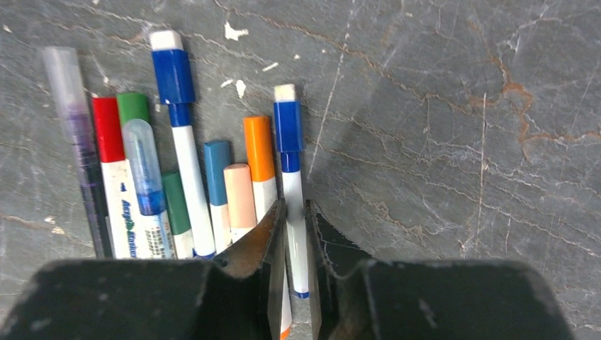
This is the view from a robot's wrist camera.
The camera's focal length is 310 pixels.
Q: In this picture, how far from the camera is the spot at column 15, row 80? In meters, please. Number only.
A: 0.147
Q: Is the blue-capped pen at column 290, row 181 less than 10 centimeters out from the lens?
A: No
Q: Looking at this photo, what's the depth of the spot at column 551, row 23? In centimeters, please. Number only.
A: 13.6
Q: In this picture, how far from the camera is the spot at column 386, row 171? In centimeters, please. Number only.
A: 15.4
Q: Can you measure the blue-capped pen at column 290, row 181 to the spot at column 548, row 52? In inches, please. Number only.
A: 5.2
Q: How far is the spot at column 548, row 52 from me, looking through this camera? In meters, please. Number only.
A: 0.139
